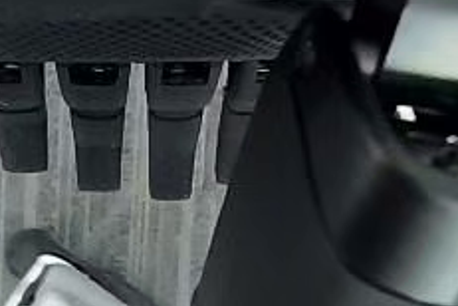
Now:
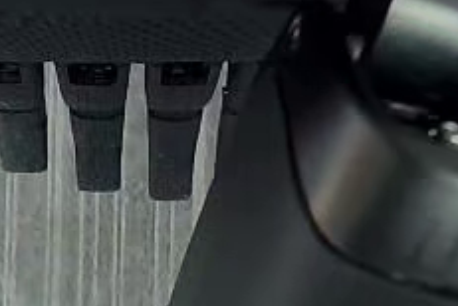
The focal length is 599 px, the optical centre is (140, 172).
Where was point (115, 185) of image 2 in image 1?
on the gripper
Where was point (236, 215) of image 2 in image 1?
on the gripper
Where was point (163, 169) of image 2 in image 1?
on the gripper
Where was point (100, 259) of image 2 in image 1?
out of view
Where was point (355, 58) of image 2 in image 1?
on the gripper
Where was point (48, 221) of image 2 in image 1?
out of view
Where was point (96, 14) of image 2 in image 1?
on the gripper
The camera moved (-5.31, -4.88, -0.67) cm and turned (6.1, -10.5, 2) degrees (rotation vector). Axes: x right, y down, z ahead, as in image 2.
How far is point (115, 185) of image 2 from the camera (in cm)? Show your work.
In image 1: it moves with the camera, so can't triangulate
Estimated depth ≈ 18.7 cm
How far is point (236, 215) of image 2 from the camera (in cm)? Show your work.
In image 1: it moves with the camera, so can't triangulate
Estimated depth ≈ 6.8 cm
